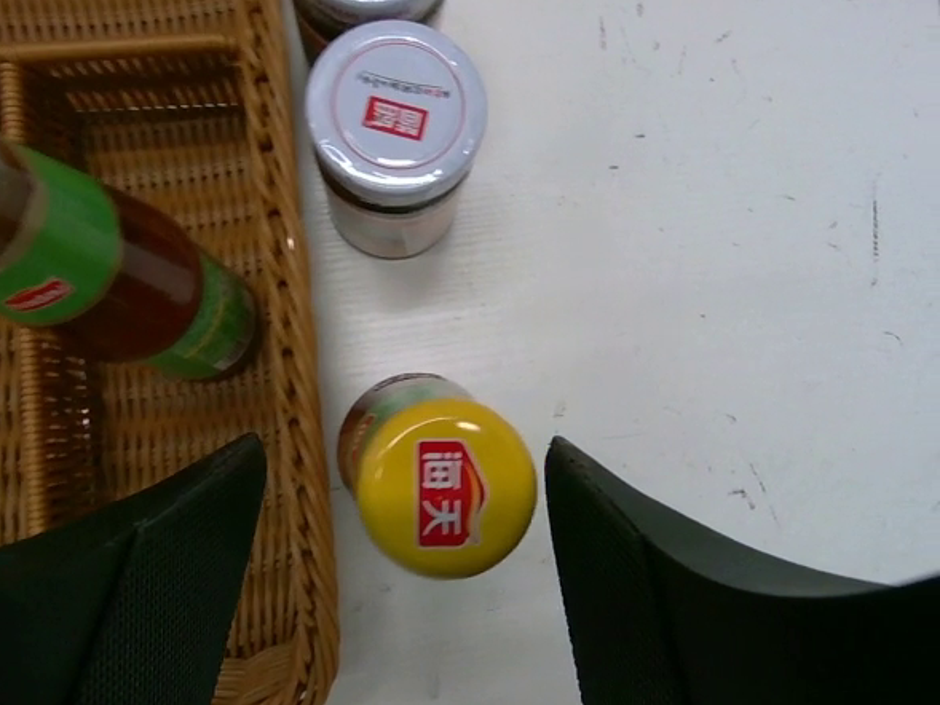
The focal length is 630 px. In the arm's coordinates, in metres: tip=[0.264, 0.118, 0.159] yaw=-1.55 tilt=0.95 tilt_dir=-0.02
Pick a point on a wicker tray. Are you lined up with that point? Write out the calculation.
Wicker tray: at (150, 86)
Where the gripper would land if lowered straight down: (403, 452)
Offset right in the picture ~ -0.107 m
Offset up in the picture ~ 0.147 m
Picture right, in the arm's axes = (cos(yaw), sin(yaw)) = (cos(-1.55), sin(-1.55)) = (0.021, -1.000)
Picture up, in the arm's axes = (-sin(yaw), cos(yaw)) = (1.000, 0.021)
Move = offset right * picture right + offset up * picture up = -0.107 * (0.021, -1.000) + 0.147 * (1.000, 0.021) = (0.145, 0.110) m
Target = tip + move = (0.264, 0.118) + (0.145, 0.110) = (0.409, 0.228) m
Distance to move = sqrt(0.145**2 + 0.110**2) = 0.182 m
Lined up (within 0.02 m)? 0.182 >= 0.02, so no
